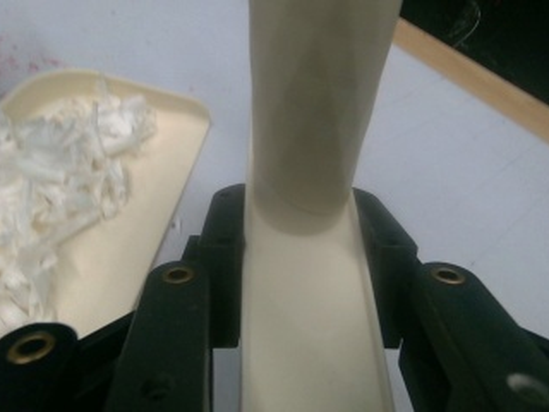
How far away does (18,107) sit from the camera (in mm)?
214

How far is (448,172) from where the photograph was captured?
0.815 ft

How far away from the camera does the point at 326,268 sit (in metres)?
0.083

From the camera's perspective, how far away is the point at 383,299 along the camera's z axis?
81 millimetres

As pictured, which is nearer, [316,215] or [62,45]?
[316,215]

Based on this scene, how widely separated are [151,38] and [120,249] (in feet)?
0.627

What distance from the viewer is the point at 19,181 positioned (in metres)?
0.177

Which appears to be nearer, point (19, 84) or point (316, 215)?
point (316, 215)

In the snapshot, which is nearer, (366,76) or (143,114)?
(366,76)

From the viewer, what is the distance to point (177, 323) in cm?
5.9

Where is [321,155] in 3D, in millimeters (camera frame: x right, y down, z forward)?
(10, -11, 82)

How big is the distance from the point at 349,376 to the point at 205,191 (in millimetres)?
150

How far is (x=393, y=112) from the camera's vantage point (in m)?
0.280

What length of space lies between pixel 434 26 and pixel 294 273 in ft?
6.053

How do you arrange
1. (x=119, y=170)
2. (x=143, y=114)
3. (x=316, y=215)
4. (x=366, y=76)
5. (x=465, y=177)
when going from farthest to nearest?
(x=465, y=177) → (x=143, y=114) → (x=119, y=170) → (x=316, y=215) → (x=366, y=76)

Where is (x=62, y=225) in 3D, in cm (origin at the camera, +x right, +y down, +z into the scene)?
(-10.1, 0.9, 17.4)

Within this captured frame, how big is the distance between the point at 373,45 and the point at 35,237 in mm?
169

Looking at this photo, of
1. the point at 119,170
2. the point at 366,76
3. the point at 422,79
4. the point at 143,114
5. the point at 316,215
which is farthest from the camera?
the point at 422,79

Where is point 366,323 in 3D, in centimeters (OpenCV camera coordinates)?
(1.8, 2.3, 7.4)

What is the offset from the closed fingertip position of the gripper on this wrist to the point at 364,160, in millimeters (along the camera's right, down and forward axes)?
(53, -36, 129)

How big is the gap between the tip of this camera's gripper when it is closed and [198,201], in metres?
0.097

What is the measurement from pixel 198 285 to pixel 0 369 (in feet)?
0.102

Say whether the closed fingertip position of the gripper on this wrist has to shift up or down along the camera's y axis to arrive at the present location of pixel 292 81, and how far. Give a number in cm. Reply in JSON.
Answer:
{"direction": "up", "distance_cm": 3.0}

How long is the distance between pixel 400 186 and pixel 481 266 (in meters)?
0.063

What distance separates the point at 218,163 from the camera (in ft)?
0.712

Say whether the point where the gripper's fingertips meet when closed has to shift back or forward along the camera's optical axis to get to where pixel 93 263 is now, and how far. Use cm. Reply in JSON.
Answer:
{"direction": "forward", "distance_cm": 5.3}

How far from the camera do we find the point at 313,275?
0.268 ft
